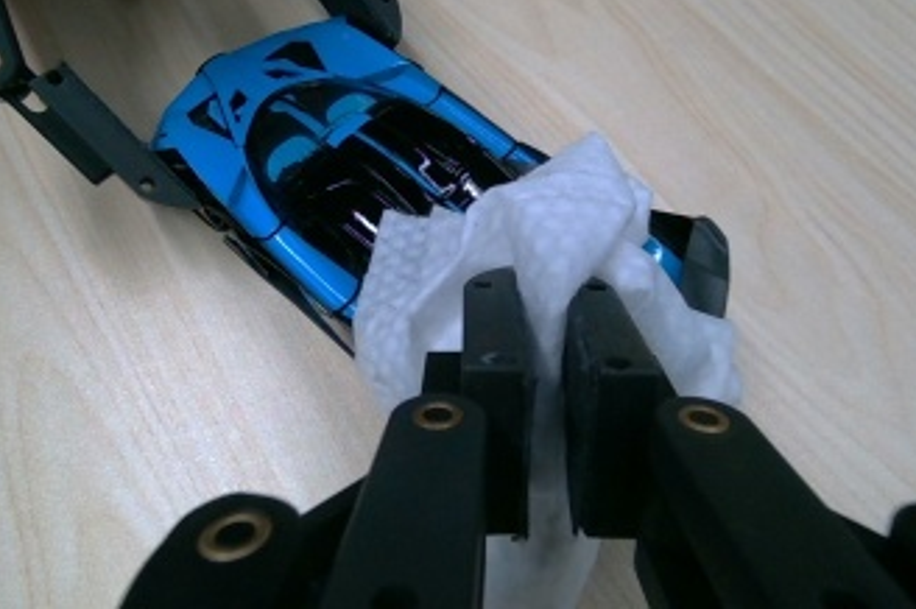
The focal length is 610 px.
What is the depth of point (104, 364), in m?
0.147
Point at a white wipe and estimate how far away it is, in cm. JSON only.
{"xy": [554, 224], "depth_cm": 9.0}
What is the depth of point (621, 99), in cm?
18.5
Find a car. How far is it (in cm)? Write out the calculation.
Position in the image: (316, 135)
Edge pixels: (237, 251), (421, 67)
Span in pixels = sqrt((421 - 237)^2 + (251 - 67)^2) = 260 px
Physical span ≈ 6.6 cm
Distance = focal length * physical span / span in pixels = 610 * 6.6 / 260 = 15.5 cm
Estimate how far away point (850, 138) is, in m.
0.180
